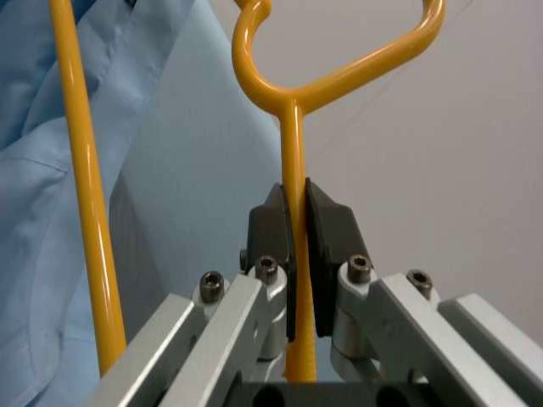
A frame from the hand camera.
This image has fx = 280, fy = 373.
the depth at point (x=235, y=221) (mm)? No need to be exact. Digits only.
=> 628
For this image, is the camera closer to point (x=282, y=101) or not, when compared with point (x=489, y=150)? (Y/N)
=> Y
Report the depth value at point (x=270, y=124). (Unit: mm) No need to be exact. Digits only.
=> 638
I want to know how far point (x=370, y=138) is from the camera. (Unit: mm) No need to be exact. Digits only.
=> 664
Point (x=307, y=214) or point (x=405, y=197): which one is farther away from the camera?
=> point (x=405, y=197)
